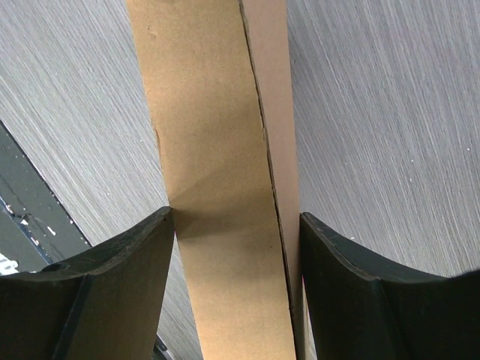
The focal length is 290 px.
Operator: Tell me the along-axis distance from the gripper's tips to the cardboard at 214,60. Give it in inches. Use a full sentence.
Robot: The along-axis distance from the fingertips to the cardboard at 214,60 works out to 1.1in.
